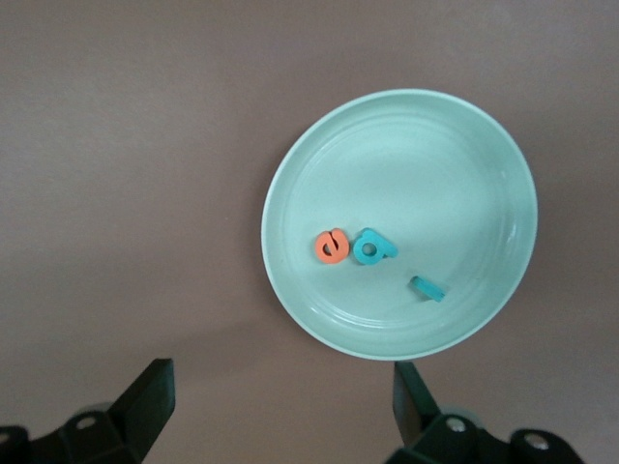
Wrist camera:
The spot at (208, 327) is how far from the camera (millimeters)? That's 301 millimeters.
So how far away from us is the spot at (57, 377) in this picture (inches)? Its depth is about 12.0 inches.
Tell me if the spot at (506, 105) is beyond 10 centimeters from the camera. Yes
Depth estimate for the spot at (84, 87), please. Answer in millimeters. Depth: 254 millimeters.
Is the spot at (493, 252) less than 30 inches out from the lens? Yes
